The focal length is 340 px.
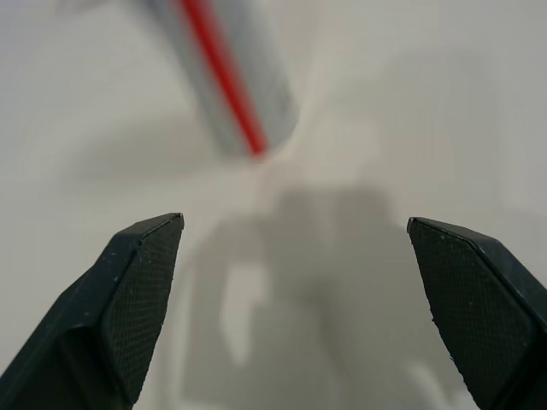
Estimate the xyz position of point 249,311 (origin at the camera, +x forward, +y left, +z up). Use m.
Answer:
(0.137, 0.010, -0.043)

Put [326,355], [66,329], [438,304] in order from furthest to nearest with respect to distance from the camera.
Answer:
[326,355] → [438,304] → [66,329]

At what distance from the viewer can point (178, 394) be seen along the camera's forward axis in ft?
0.420

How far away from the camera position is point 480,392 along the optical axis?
2.72 inches

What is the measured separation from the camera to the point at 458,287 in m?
0.076

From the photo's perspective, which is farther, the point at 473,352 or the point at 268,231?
the point at 268,231

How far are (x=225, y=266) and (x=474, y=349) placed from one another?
0.101 meters

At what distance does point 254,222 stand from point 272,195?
16 millimetres

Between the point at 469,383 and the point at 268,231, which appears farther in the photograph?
the point at 268,231

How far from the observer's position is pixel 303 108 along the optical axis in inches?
6.90

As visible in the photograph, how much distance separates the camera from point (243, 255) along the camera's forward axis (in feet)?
0.489

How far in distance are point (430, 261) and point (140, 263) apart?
73mm

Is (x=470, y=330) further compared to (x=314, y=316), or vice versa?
(x=314, y=316)

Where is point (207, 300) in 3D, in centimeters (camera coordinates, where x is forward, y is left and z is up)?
(14.3, 2.8, -4.0)

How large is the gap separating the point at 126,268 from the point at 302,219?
94mm

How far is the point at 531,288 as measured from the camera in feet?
0.209

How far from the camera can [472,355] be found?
72 millimetres

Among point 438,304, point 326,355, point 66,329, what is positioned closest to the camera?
point 66,329

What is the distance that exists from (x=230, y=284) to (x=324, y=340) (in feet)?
0.150

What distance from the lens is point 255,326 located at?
0.437 feet

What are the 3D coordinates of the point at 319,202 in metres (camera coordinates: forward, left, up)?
(0.153, -0.021, 0.002)

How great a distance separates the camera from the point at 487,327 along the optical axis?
0.221ft
